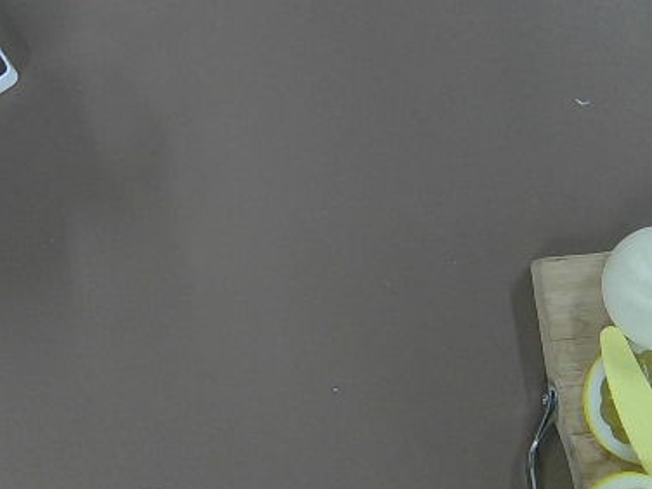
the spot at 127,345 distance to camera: 402 millimeters
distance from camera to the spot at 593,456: 395 millimeters
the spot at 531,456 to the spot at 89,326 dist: 226 millimeters
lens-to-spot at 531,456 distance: 406 millimeters
